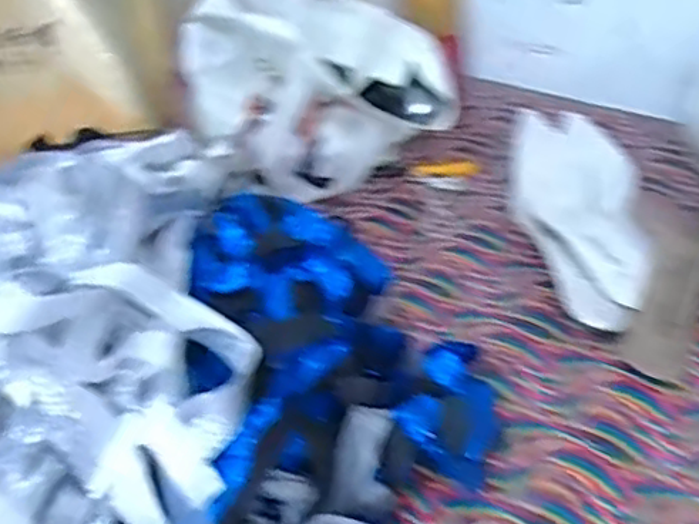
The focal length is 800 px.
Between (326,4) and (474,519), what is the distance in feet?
1.83

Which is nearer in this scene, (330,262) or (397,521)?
(397,521)

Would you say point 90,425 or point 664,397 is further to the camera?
point 664,397

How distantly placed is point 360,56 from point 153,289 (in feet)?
1.42

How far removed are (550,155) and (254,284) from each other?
0.34 m

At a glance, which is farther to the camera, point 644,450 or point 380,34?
point 380,34

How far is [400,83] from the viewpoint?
2.953 ft

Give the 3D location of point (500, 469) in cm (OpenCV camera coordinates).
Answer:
(10.6, 14.5, 55.9)

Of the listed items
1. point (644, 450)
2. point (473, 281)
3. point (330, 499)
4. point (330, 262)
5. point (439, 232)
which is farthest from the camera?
point (439, 232)

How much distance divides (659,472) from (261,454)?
0.27 metres

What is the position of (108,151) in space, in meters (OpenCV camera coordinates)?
(-0.211, -0.097, 0.700)

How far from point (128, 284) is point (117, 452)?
113 millimetres

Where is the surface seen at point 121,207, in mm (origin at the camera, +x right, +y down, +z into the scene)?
(-169, -41, 594)

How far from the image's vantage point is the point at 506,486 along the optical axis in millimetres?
549

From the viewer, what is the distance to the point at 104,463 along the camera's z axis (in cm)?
53.6

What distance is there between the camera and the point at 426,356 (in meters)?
0.63

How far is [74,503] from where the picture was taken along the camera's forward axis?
51.5 cm

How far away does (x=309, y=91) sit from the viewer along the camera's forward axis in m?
0.80

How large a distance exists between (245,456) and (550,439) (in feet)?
0.73

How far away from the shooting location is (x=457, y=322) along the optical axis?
69.4 cm

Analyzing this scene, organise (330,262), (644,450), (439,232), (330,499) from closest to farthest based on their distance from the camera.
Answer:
(330,499)
(644,450)
(330,262)
(439,232)

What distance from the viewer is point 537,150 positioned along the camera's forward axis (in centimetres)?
80.6

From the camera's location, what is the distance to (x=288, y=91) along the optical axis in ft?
2.65
